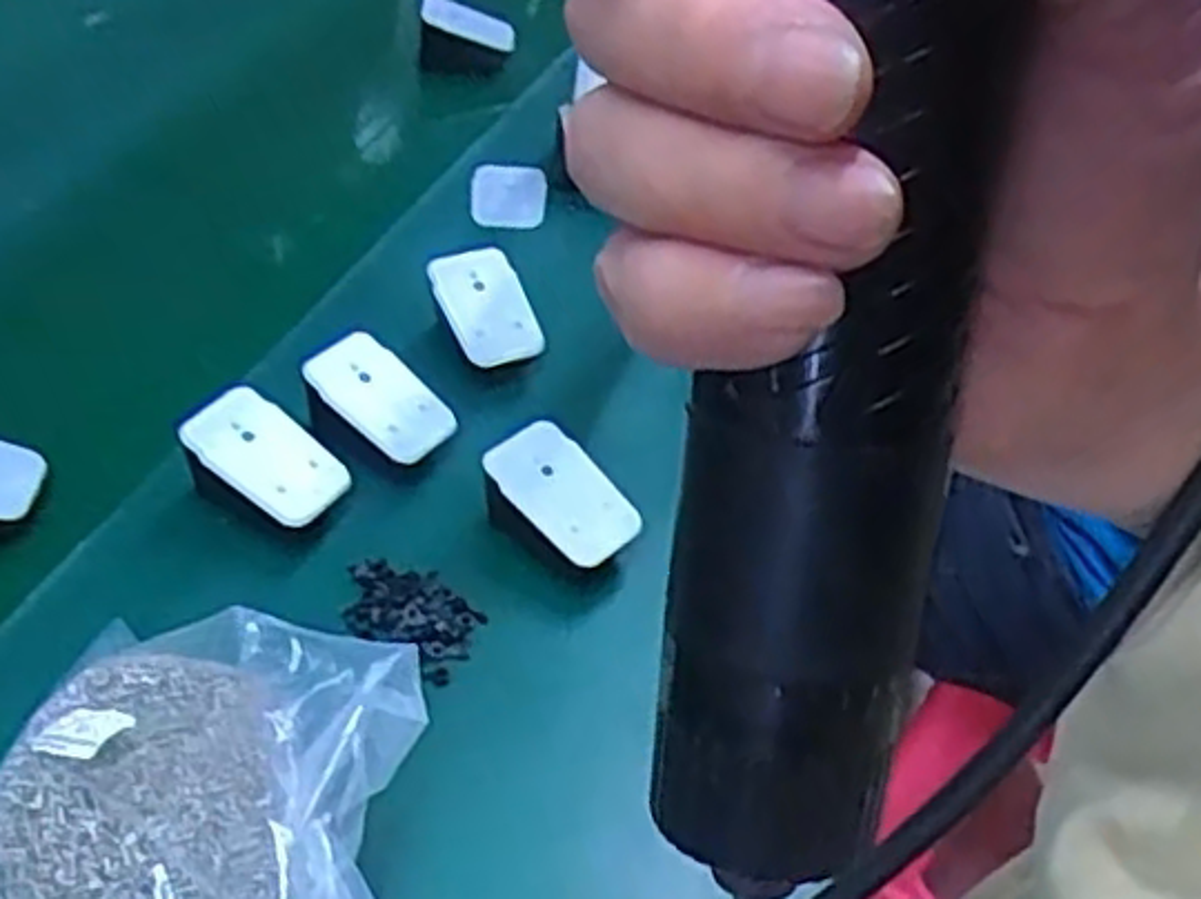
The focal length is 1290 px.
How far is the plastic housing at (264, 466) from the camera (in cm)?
57.9
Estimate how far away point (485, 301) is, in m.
0.675
